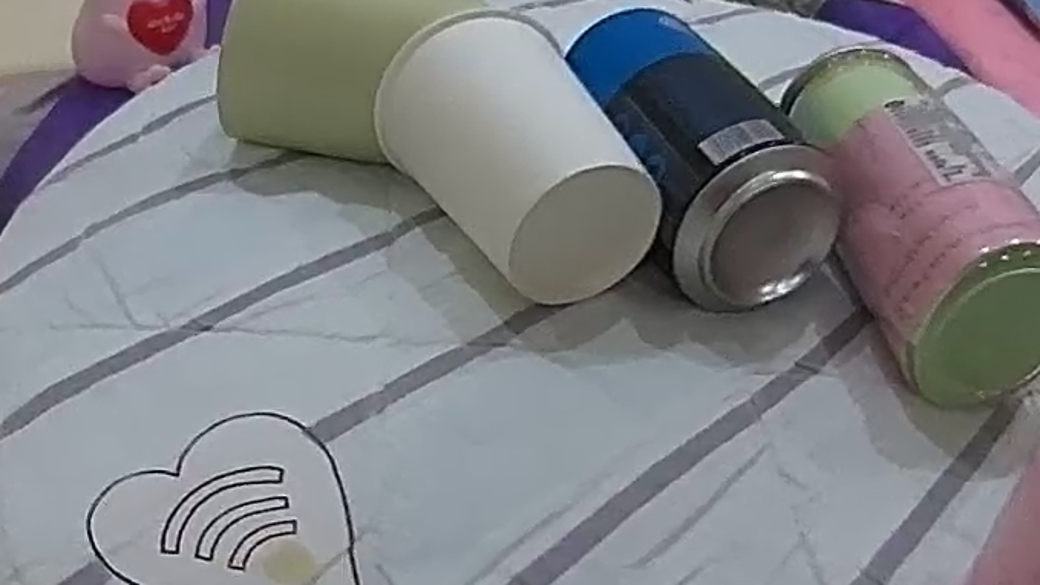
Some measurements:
The green cup near (314,31) is fixed in place; which horizontal direction should the white paper cup near (484,115) be shifted to reach it?
left

Is the white paper cup near (484,115) wider than 4 inches in width? Write 1 for yes and 0 for no.
0

